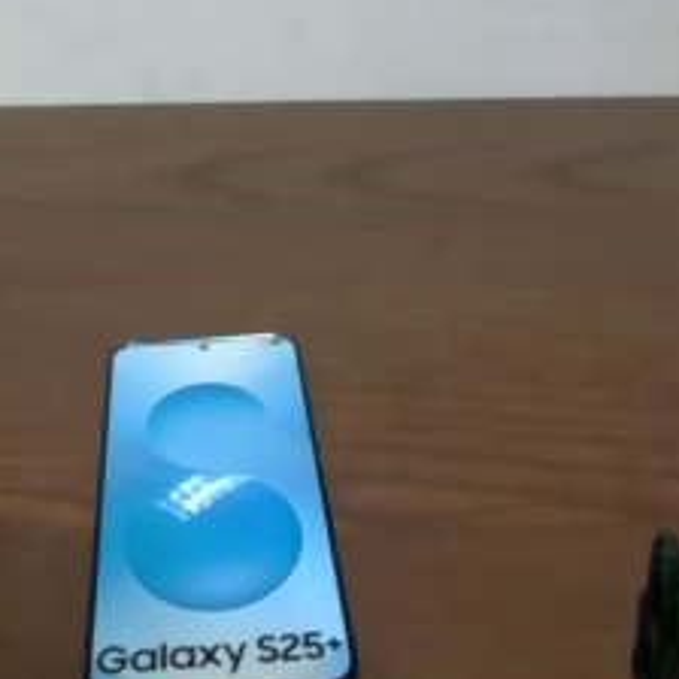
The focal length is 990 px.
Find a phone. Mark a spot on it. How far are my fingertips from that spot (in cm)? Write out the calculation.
Where the fingertips would meet: at (212, 597), depth ≈ 9.5 cm
Phone: at (219, 610), depth ≈ 28.4 cm
Ahead = object depth - fingertip depth = 28.4 - 9.5 = 18.9 cm
Right of the fingertips ≈ 0.0 cm
Down from the fingertips ≈ 7.1 cm
Total distance = √(ahead² + right² + down²) = √(18.9² + 0.0² + 7.1²) = 20.2 cm
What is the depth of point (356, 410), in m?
0.369
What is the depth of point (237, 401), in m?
0.360
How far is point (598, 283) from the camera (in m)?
0.436
